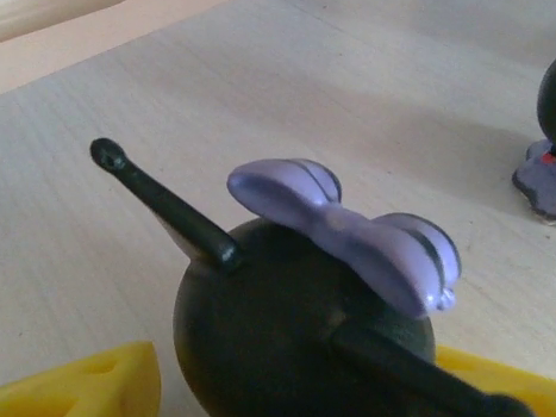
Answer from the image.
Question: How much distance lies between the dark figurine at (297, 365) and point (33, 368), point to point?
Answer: 7.4 cm.

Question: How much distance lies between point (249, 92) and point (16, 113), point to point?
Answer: 8.4 cm.

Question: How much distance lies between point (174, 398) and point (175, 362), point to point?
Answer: 0.8 cm.

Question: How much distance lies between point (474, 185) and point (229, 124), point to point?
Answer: 7.8 cm.

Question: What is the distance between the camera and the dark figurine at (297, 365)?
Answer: 6.0 cm.

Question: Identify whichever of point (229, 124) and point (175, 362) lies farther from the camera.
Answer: Point (229, 124).

